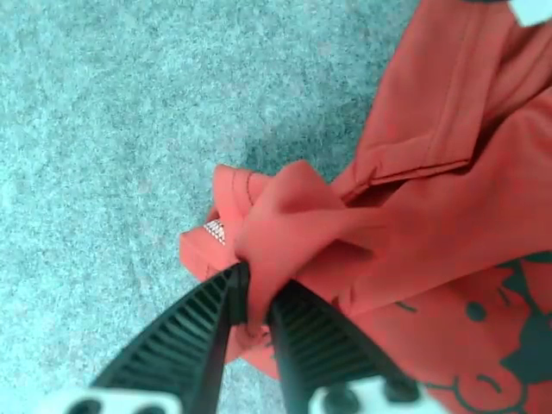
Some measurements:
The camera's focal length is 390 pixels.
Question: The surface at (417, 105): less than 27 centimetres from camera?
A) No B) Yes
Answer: B

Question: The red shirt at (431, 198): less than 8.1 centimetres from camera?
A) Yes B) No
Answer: B

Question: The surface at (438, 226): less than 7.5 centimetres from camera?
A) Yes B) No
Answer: B

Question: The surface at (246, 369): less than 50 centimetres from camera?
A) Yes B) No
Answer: A

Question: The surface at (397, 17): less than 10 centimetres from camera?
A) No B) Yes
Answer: A

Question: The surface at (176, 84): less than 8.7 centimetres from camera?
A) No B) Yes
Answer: A

